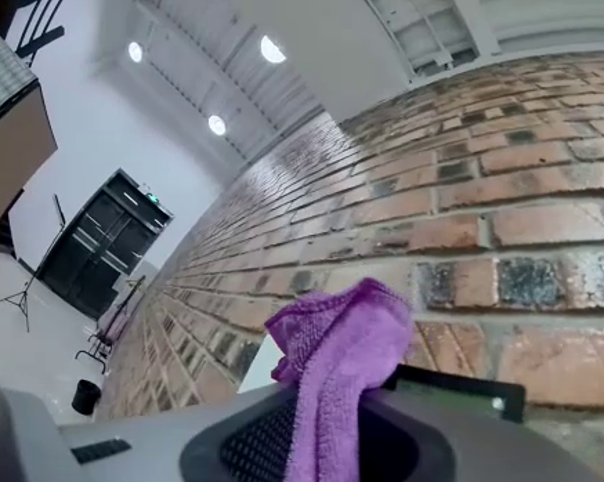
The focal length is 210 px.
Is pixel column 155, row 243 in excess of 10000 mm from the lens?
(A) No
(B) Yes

(A) No

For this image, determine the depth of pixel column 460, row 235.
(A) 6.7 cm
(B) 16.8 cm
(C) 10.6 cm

(B) 16.8 cm

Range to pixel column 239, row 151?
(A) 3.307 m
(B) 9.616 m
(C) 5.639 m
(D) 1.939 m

(C) 5.639 m

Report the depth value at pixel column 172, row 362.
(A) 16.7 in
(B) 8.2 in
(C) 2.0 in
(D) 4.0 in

(A) 16.7 in

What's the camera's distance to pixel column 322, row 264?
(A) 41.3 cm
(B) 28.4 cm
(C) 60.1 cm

(B) 28.4 cm

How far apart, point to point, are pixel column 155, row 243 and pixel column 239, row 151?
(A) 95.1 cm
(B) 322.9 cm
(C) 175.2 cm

(B) 322.9 cm

